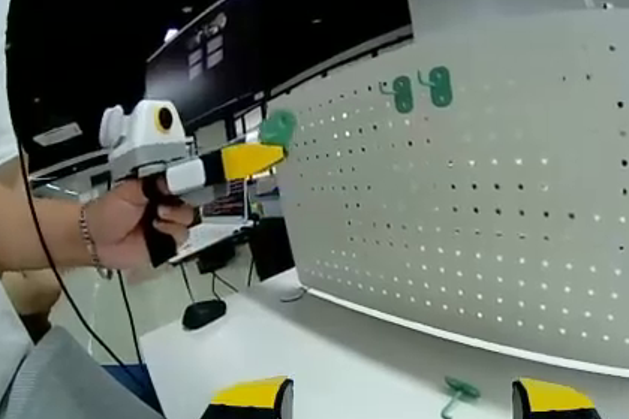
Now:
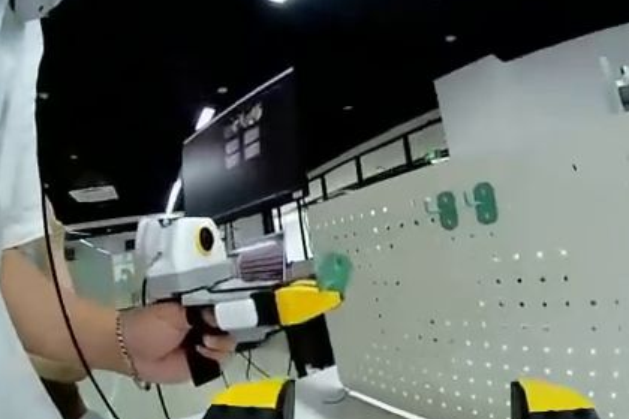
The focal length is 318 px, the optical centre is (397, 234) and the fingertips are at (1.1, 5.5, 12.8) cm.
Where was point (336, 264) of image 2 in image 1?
[280, 121]
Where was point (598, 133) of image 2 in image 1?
[560, 27]
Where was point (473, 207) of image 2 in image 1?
[428, 87]
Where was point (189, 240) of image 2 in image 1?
[149, 118]
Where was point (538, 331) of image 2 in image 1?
[496, 240]
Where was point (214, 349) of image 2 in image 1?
[169, 221]
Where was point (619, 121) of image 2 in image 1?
[583, 16]
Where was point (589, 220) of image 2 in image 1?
[545, 115]
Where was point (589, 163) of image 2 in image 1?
[546, 56]
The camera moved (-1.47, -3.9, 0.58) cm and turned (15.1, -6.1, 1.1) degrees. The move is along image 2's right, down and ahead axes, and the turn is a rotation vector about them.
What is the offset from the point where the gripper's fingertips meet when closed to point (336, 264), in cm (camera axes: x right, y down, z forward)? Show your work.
In image 1: (280, 121)
Lens distortion: too large to triangulate
Estimated depth ≈ 23.8 cm
Right of the camera = (x - centre x) × depth / focal length = (336 - 397) × 23.8 / 318 = -4.6 cm
Down from the camera = (y - centre y) × depth / focal length = (264 - 234) × 23.8 / 318 = 2.2 cm
Offset = (right, down, depth) - fingertips = (-4.6, 2.2, 23.8) - (1.1, 5.5, 12.8) = (-5.7, -3.3, 11.0) cm
Between the fingers? no
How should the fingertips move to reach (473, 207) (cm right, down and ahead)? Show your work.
In image 1: (428, 87)
Lens distortion: too large to triangulate
Estimated depth ≈ 34.0 cm
Right of the camera ≈ 8.4 cm
Down from the camera ≈ -3.0 cm
Offset = (right, down, depth) - fingertips = (8.4, -3.0, 34.0) - (1.1, 5.5, 12.8) = (7.3, -8.5, 21.2) cm
Between the fingers? no
